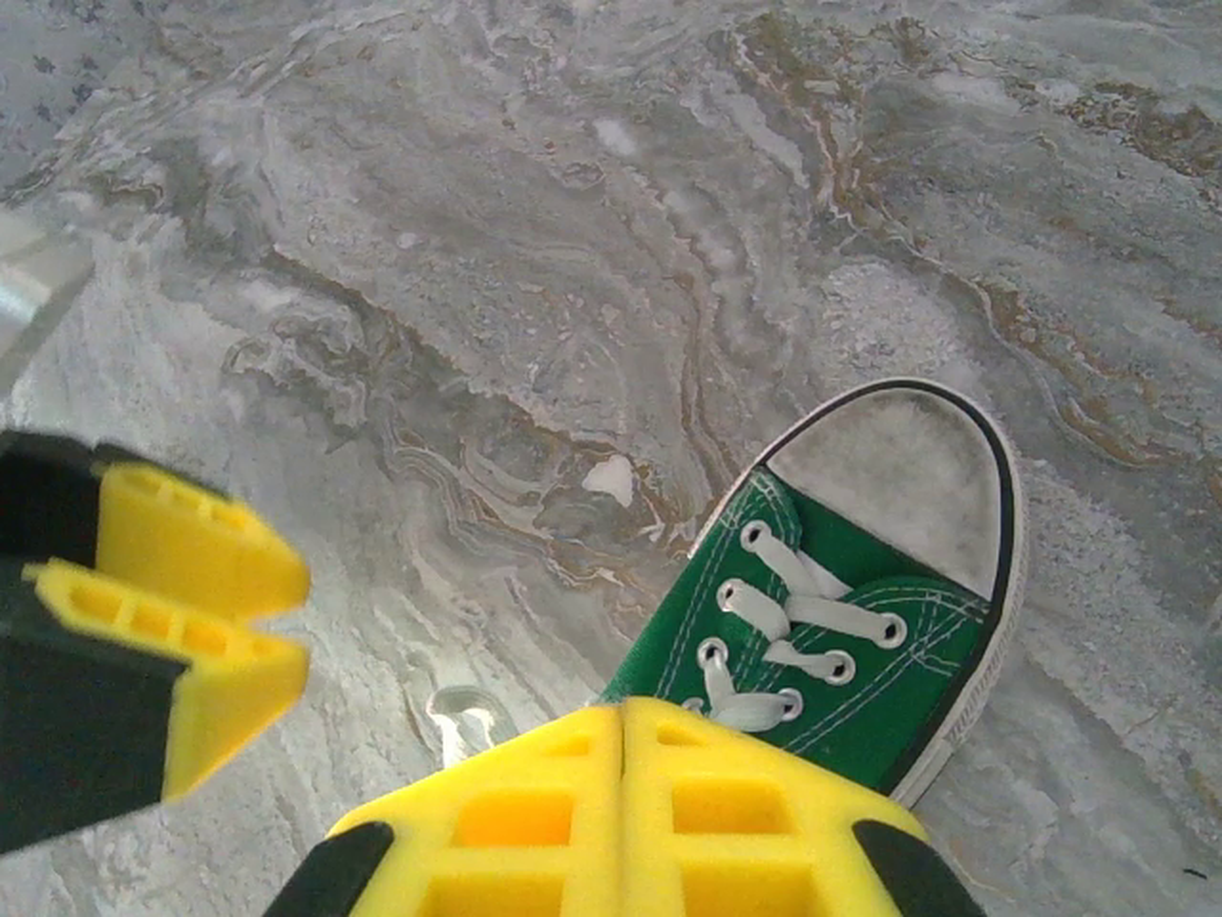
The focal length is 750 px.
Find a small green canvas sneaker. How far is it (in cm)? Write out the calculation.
Location: (833, 621)
Edges: (718, 508), (995, 677)
Apparent size = √((995 - 718)² + (677 - 508)²) = 324 px
True size ≈ 8.8 cm
Distance = focal length · true size / apparent size = 750 · 8.8 / 324 = 20.4 cm
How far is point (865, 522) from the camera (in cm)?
20.6
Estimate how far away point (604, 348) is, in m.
0.308
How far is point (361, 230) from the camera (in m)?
0.385
